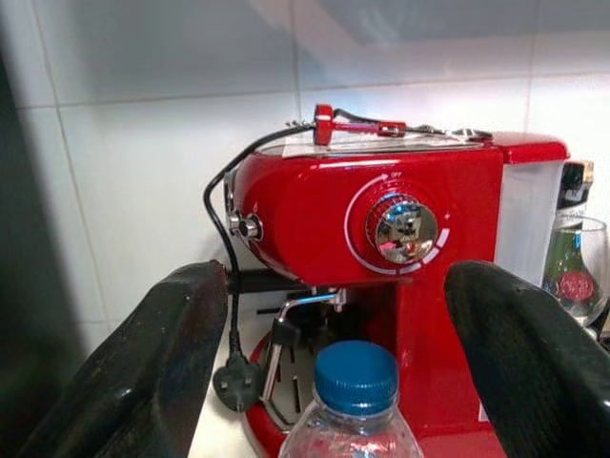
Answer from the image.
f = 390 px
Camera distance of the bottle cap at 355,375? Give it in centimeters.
14cm.
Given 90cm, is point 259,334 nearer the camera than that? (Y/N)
Y.
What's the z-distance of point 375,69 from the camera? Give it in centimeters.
45cm.
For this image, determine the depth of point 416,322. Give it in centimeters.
30cm.
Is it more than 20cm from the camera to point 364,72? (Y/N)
Y.
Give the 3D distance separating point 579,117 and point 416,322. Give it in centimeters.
38cm.
